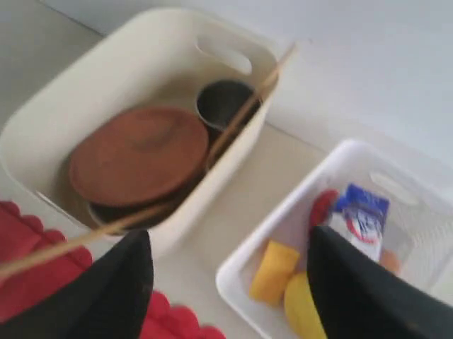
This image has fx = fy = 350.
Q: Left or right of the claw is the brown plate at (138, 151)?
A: The brown plate at (138, 151)? left.
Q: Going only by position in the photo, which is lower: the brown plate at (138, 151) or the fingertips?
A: The fingertips are lower in the photo.
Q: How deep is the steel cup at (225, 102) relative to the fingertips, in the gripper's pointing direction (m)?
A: 0.30 meters from the fingertips.
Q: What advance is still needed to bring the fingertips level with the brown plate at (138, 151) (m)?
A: Looks like 0.26 meters.
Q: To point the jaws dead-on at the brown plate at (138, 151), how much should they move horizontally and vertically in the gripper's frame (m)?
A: Move the gripper 0.09 meters left and 0.05 meters down.
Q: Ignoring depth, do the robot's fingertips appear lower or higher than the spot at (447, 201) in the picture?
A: The robot's fingertips are lower in the picture.
